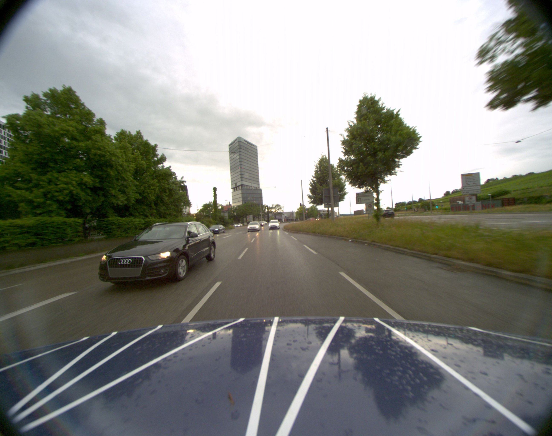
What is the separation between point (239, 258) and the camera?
8671mm

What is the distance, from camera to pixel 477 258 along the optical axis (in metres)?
5.38

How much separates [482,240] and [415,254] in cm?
232

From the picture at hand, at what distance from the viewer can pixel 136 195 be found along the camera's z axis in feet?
62.6

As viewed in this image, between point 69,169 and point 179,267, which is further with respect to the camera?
point 69,169

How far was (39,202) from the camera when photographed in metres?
11.8

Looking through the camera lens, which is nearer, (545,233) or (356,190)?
(545,233)

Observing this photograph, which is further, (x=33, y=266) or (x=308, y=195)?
(x=308, y=195)

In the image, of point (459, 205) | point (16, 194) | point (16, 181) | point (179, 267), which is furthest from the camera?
point (459, 205)

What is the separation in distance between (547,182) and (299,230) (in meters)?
87.6

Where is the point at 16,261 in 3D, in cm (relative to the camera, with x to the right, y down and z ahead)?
(-1207, 192, 899)

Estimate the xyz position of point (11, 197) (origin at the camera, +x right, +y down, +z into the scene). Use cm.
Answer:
(-1847, -156, 1346)

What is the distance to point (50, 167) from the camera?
13226 millimetres

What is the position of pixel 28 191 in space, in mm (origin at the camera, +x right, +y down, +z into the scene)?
(-16278, -1876, 12669)

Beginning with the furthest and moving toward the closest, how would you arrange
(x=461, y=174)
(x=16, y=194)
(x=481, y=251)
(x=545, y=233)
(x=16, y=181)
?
(x=461, y=174), (x=16, y=181), (x=16, y=194), (x=545, y=233), (x=481, y=251)

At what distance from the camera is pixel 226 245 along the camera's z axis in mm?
13685

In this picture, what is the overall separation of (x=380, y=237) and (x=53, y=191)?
795 inches

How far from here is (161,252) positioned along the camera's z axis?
485 centimetres

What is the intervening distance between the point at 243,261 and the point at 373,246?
6490mm

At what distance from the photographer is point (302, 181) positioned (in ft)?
175

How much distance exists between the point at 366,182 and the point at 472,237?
823 centimetres

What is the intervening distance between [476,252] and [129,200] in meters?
23.9

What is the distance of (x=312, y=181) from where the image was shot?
91.8 feet
